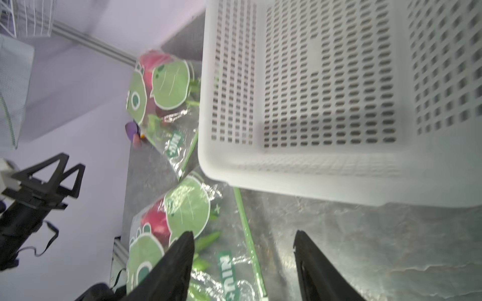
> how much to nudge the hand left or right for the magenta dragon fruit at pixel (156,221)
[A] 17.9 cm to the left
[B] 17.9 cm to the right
[A]
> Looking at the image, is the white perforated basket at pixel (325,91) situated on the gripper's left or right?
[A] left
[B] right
[B]
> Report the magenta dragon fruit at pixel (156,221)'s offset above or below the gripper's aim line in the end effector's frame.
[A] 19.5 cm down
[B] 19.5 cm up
[A]
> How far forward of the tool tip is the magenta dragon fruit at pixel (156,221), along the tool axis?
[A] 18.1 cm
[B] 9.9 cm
[A]
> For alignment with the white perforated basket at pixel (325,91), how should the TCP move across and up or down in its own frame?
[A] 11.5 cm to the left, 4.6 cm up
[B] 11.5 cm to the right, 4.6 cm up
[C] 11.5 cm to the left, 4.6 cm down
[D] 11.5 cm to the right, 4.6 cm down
[B]
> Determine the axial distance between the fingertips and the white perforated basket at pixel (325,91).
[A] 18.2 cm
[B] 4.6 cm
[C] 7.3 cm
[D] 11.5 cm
[A]
